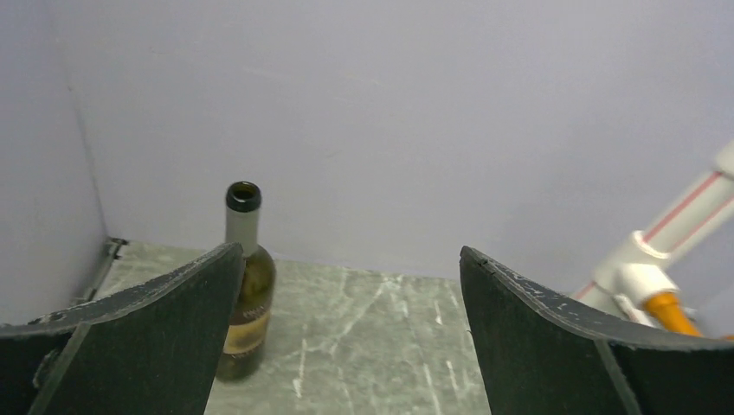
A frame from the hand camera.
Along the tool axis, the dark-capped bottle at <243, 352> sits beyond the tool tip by 0.056 m.
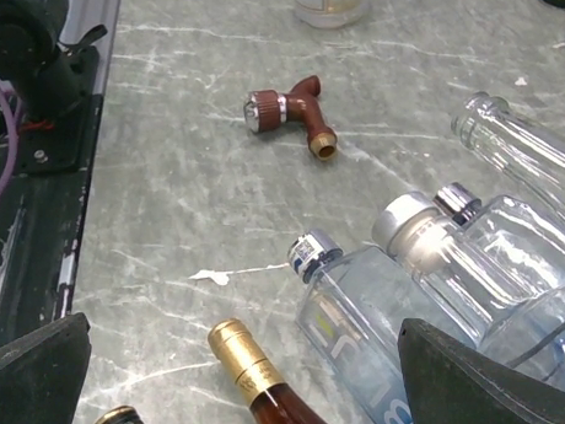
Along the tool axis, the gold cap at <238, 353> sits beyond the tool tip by 0.101 m.
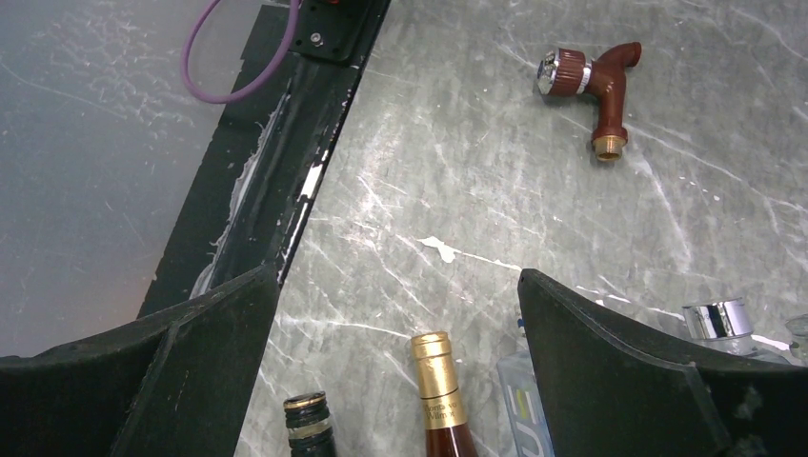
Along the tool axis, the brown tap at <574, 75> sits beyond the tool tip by 0.228 m.
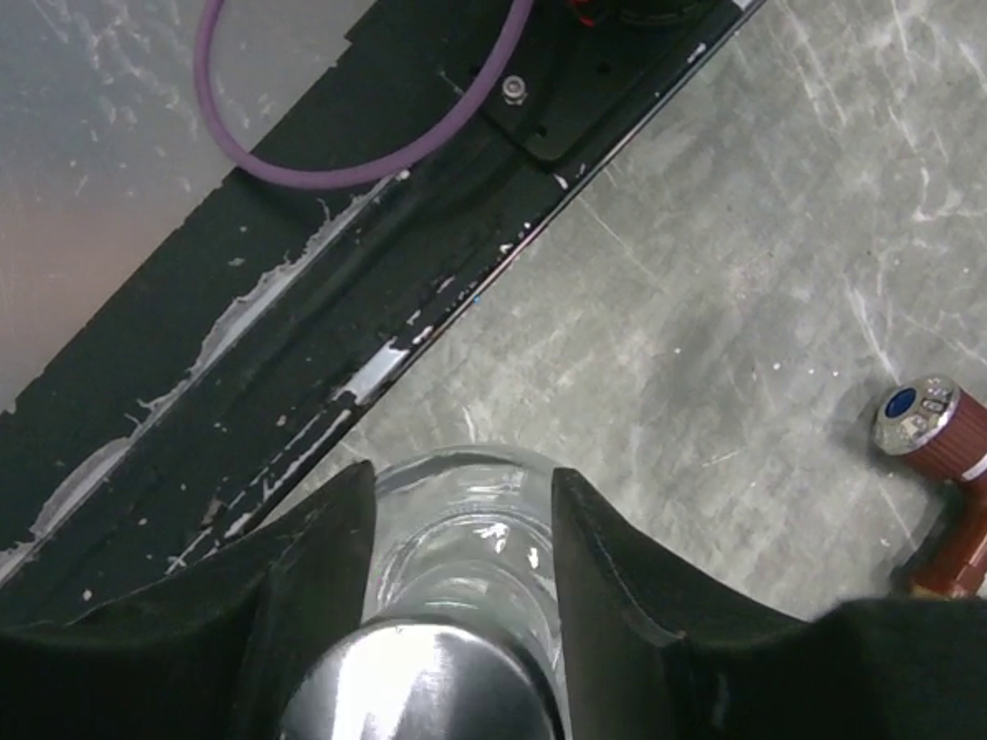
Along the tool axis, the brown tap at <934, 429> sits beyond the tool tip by 0.088 m.
